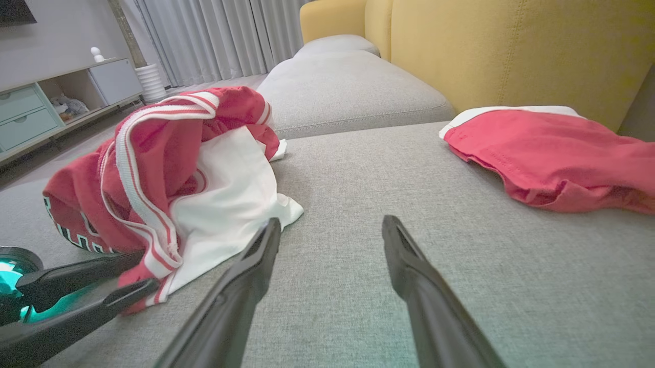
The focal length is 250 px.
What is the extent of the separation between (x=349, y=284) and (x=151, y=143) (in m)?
0.16

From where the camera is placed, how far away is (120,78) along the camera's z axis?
2.28 m

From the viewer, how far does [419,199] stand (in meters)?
0.22

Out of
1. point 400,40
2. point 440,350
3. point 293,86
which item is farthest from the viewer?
point 400,40

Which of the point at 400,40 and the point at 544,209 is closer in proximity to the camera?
the point at 544,209

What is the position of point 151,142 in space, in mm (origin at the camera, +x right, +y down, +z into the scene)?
(-120, -42, 170)

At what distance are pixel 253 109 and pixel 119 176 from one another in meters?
0.11

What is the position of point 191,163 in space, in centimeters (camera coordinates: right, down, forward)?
(-10.4, -3.1, 19.1)

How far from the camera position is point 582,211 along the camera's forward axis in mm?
187

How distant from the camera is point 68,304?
0.17 meters

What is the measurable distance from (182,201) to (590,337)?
0.27 meters

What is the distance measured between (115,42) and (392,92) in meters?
3.42

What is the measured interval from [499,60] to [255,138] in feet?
1.64

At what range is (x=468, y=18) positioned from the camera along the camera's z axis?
526mm

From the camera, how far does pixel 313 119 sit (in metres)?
0.56

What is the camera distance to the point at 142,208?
17.7 cm

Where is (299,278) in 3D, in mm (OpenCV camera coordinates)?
(-20, 50, 170)

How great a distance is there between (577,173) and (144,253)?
337 mm

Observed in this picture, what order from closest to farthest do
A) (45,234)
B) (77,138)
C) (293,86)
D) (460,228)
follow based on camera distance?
(460,228) → (45,234) → (293,86) → (77,138)

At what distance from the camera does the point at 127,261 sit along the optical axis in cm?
19.0

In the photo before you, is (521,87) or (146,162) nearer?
(146,162)

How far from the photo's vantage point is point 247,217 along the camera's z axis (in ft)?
0.66

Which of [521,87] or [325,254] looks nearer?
[325,254]
